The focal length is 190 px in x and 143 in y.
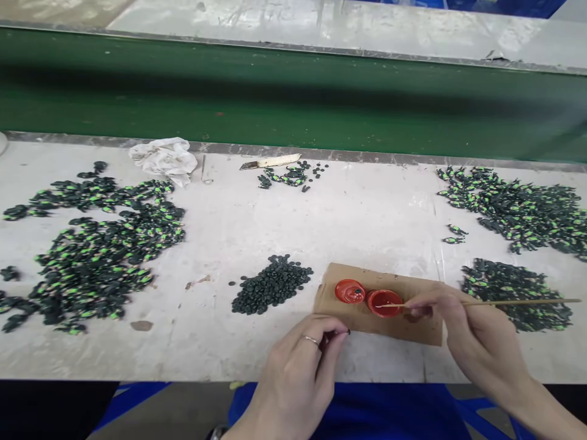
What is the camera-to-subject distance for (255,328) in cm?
24.4

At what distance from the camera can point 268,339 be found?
238mm

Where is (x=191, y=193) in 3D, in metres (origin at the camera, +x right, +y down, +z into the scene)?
(-0.156, -0.056, 0.326)

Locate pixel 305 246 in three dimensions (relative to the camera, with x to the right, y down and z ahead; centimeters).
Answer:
(1.9, 5.2, 27.7)

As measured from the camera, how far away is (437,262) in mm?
249

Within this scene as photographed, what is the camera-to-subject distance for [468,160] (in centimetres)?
31.1

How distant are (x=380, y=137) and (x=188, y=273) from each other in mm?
447

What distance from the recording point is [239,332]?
245 mm

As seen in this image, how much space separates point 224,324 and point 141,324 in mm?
100

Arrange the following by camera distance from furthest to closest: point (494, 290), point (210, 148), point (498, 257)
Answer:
point (210, 148)
point (498, 257)
point (494, 290)

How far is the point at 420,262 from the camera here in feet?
0.822

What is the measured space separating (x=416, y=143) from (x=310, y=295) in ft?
1.342

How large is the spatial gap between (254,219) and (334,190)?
142mm

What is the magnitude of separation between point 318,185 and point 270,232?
0.419 feet

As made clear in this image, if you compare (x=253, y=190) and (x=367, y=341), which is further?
(x=253, y=190)

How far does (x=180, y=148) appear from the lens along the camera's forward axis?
12.85 inches

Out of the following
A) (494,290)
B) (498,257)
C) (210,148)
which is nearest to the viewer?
(494,290)

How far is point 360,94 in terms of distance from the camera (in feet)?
1.251

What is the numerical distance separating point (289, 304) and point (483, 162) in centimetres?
46.7

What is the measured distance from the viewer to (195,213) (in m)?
0.312

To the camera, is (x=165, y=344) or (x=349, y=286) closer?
(x=349, y=286)

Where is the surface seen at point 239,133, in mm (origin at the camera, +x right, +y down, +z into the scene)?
(-97, -214, 373)
